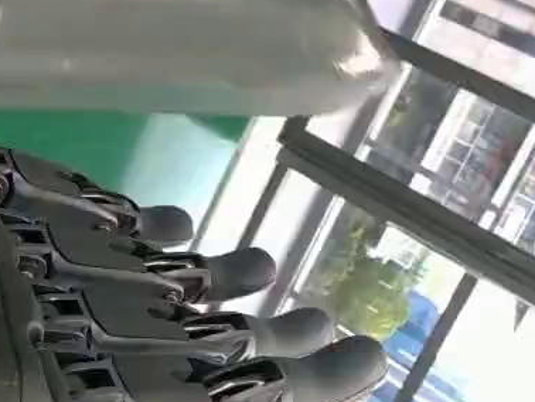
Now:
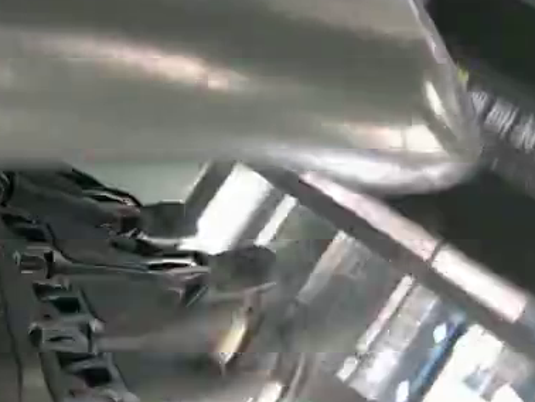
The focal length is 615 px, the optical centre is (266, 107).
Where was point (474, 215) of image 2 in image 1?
out of view
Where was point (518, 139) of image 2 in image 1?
out of view
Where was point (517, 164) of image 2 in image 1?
out of view
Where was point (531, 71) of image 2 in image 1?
out of view
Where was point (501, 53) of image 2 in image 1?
out of view
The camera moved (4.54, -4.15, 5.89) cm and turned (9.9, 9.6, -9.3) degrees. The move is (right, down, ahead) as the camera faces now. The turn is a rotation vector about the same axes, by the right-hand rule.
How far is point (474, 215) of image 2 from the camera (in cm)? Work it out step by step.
Same point in image 1: out of view, so can't triangulate
Depth by eye ~ 33.9 cm
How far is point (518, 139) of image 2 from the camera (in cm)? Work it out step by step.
Same point in image 1: out of view, so can't triangulate
Depth by eye ~ 34.3 cm
